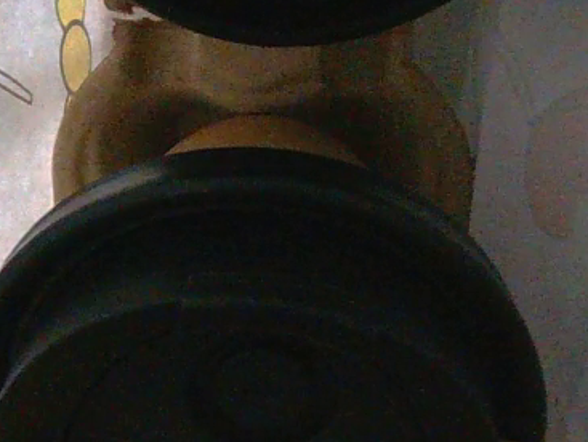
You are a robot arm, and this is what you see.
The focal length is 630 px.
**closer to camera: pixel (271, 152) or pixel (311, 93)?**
Going with pixel (271, 152).

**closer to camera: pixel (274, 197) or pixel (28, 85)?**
Going with pixel (274, 197).

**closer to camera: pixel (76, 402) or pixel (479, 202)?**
Going with pixel (76, 402).

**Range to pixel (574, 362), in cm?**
The camera is 11.2 cm from pixel (574, 362).

